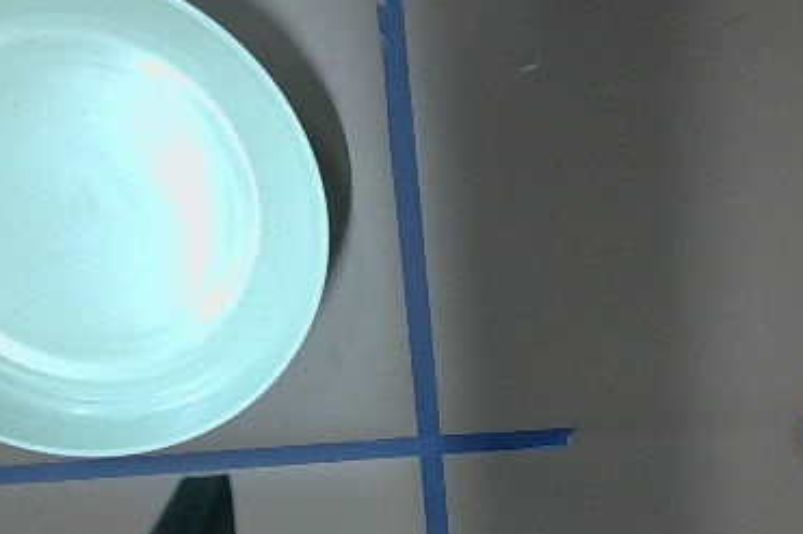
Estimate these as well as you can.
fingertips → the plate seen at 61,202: 29.1 centimeters
